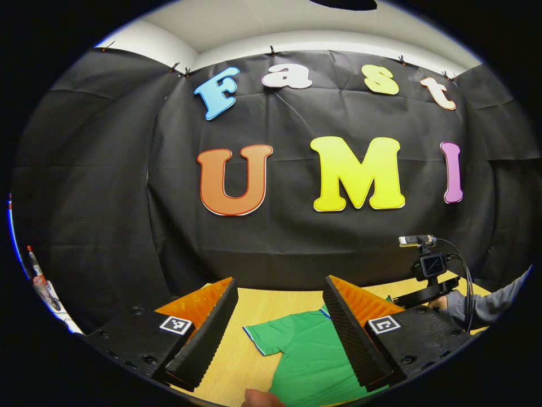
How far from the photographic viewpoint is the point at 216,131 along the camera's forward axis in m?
0.73

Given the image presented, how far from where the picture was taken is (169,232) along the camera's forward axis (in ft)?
2.20

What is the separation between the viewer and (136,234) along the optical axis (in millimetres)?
581

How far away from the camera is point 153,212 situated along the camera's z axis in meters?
0.66

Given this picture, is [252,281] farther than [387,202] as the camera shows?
Yes

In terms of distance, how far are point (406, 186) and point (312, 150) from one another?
14.88 inches

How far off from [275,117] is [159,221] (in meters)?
0.69

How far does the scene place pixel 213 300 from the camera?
103 millimetres

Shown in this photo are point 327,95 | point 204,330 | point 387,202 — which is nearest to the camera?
point 204,330

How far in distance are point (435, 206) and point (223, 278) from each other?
0.90m

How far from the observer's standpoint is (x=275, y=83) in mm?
692

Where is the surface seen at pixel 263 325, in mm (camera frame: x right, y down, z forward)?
(-27, 361, 373)

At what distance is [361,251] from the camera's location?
0.54 meters

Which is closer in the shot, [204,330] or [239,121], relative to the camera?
[204,330]

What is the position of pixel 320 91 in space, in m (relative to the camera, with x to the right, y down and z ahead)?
(0.208, -0.568, 0.636)

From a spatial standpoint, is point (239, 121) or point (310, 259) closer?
point (310, 259)

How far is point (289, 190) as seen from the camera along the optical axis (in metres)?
0.62

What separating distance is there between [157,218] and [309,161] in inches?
26.35

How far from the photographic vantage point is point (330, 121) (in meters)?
0.61

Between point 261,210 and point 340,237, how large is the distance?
0.959ft

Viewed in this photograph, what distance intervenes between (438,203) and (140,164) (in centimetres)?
126.3

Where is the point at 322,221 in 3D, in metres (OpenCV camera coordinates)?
(0.170, 0.066, 0.574)

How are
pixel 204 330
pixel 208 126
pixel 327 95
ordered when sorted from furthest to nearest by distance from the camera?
1. pixel 208 126
2. pixel 327 95
3. pixel 204 330
